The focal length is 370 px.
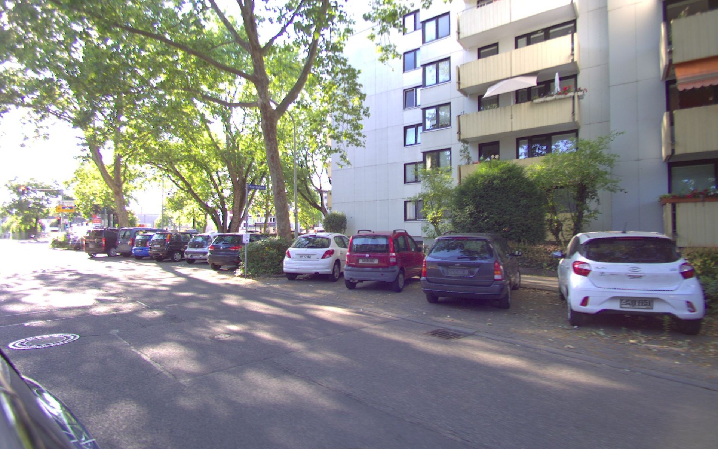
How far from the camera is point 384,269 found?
9265mm

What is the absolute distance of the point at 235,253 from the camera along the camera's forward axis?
47.6 feet

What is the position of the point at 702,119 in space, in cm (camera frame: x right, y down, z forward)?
(1026, -296, 1096)

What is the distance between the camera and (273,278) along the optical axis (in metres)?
12.5

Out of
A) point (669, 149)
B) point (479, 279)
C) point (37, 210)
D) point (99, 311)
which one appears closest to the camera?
point (479, 279)

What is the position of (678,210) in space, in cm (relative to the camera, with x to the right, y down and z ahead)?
(995, -36, 1142)

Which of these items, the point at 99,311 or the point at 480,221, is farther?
the point at 480,221

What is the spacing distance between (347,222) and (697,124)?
901 inches

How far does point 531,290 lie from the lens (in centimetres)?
1019

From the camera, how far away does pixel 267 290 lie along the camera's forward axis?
11036 mm

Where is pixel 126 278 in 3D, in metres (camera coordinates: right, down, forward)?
(-8.80, 2.08, 14.50)

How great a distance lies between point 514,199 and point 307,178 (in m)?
39.5

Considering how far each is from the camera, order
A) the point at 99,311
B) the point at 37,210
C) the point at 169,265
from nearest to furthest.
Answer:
the point at 99,311 → the point at 169,265 → the point at 37,210

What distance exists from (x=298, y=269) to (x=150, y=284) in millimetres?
5655

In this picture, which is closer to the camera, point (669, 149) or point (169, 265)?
point (669, 149)

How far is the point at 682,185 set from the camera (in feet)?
41.8

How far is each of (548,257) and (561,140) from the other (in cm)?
1064

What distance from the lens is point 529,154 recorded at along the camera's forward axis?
20277 mm

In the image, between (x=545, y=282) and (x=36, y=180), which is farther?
(x=36, y=180)

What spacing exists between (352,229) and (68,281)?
66.5ft

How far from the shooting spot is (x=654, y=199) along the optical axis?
12917 millimetres

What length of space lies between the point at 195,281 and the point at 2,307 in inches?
230

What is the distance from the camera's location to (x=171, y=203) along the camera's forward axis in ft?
189
